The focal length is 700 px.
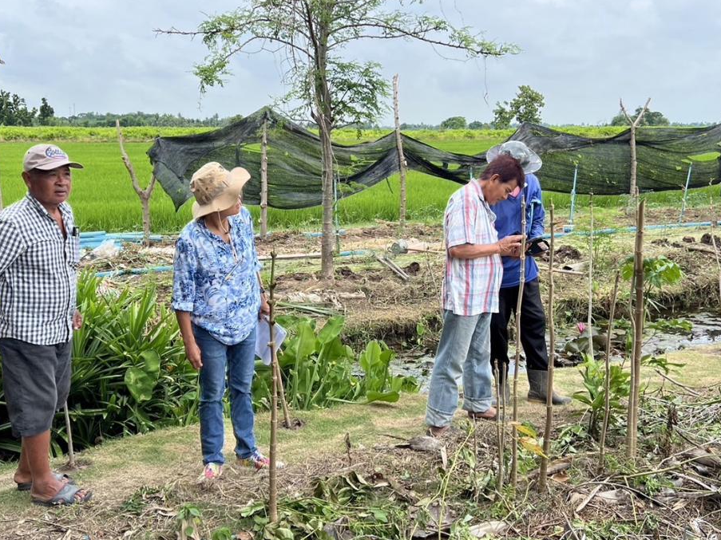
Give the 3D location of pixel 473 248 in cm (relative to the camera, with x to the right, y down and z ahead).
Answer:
(52, -10, 324)

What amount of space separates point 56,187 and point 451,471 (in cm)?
181

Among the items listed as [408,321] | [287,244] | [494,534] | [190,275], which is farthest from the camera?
[287,244]

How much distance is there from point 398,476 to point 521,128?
10430 millimetres

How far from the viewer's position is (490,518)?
2400mm

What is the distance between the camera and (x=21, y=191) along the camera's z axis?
13451 mm

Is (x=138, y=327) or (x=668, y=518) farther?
(x=138, y=327)

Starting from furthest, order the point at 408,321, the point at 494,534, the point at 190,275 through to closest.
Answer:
the point at 408,321
the point at 190,275
the point at 494,534

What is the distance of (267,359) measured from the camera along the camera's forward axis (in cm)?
409

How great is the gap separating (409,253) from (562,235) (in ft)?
9.62

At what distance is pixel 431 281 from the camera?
293 inches

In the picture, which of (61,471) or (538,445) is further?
(61,471)

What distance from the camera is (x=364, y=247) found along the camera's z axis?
9.42 metres

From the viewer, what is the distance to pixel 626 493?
2.56m

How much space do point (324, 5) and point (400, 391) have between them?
3698mm

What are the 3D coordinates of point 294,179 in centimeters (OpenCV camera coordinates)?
(-98, -134, 1020)

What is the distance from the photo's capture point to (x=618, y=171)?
40.6 feet

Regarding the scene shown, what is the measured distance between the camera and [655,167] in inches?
489

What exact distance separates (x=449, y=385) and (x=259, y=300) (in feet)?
3.45

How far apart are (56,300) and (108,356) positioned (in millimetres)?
1391

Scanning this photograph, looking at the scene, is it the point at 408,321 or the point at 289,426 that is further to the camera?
the point at 408,321

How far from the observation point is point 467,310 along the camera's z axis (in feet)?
10.9

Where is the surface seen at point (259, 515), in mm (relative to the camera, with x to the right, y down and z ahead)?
(-359, 870, 2489)
